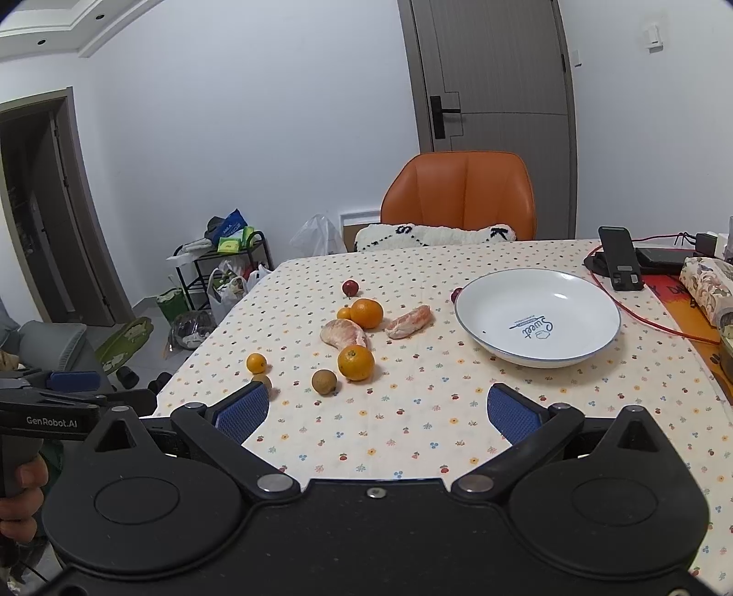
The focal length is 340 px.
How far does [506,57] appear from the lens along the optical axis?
1.36m

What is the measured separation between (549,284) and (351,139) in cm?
160.2

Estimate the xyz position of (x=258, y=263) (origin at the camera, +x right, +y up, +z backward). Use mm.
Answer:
(-743, 247, -2056)

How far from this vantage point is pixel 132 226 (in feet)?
7.09

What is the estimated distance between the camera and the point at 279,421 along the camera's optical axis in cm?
32.9

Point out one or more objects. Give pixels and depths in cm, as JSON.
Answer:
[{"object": "kiwi", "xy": [325, 382], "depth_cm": 35.1}, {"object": "phone", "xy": [619, 266], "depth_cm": 44.9}, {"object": "empty white bowl", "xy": [536, 317], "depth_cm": 41.2}]

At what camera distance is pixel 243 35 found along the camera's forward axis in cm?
144.0

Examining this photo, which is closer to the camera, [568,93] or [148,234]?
[568,93]

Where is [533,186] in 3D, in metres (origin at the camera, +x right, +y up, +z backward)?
(0.878, 0.652, -1.700)

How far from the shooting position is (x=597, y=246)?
0.59 metres

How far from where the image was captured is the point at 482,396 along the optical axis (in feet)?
1.05

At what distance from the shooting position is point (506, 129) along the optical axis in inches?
61.83

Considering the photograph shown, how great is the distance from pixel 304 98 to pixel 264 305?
5.172 ft

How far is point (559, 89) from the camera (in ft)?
4.58

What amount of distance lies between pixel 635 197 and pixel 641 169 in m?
0.13

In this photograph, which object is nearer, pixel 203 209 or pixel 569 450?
pixel 569 450

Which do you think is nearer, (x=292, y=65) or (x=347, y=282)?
(x=347, y=282)

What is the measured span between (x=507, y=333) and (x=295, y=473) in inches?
11.29
